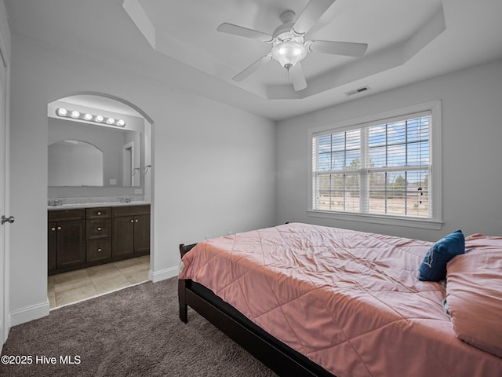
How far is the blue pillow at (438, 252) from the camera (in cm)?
136.0
